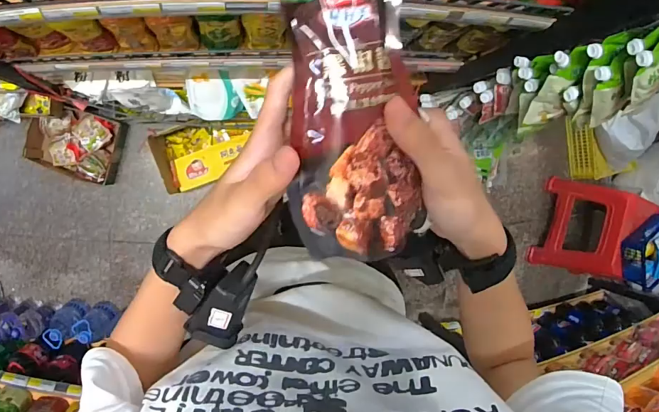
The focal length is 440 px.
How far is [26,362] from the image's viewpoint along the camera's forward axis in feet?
3.164

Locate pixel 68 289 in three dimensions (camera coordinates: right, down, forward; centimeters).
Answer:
(-87.8, 33.0, 130.7)

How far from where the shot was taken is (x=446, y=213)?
268 millimetres

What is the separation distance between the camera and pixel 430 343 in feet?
1.117

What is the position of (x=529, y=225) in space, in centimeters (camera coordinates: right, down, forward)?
(76.6, 10.6, 153.5)

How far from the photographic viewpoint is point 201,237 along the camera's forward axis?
10.85 inches

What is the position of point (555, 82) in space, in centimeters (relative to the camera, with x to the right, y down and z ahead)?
(33.6, -15.2, 55.1)

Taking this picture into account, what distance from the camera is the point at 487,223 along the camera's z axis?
27.7cm

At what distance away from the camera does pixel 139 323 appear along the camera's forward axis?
331 millimetres

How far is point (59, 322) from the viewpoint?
1140 millimetres

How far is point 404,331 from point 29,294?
1451 mm

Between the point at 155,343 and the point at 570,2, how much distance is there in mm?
654

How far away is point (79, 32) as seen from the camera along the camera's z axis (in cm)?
62.5

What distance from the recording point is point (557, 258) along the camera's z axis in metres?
1.457
